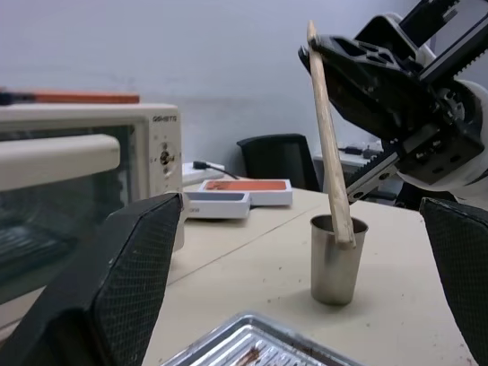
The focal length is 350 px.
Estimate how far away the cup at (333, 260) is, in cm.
36.4
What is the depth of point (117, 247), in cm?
6.6
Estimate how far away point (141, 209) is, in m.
0.079
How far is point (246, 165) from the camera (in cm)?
98.1
